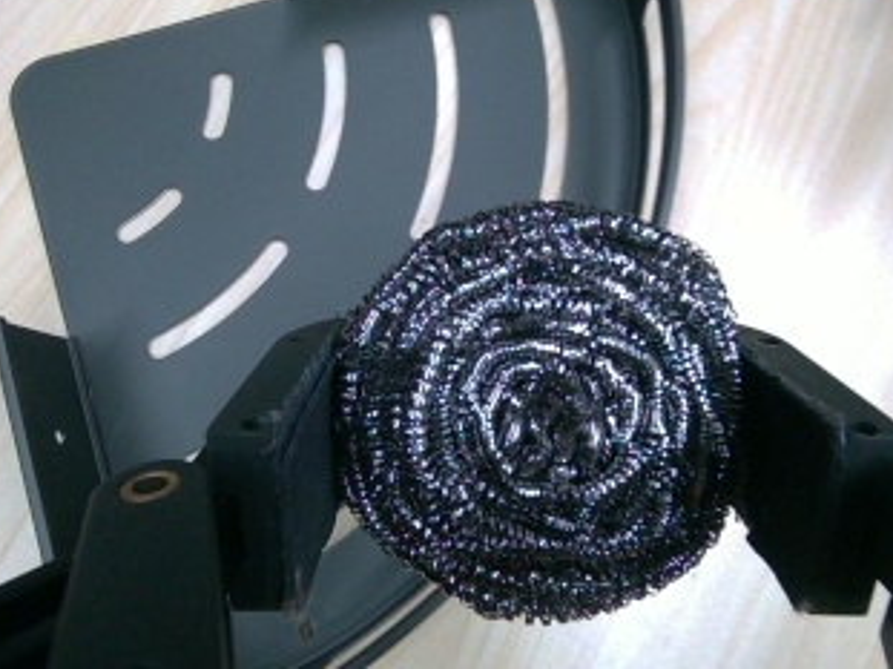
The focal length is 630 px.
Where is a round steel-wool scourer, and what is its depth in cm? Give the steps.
Position in the image: (541, 389)
Edge pixels: (538, 205), (538, 618)
Span in pixels = 618 - 205 = 413 px
Actual span ≈ 5.5 cm
Depth = focal length · actual span / span in pixels = 630 · 5.5 / 413 = 8.4 cm
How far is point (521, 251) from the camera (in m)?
0.083
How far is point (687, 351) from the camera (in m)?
0.083
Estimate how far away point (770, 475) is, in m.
0.082
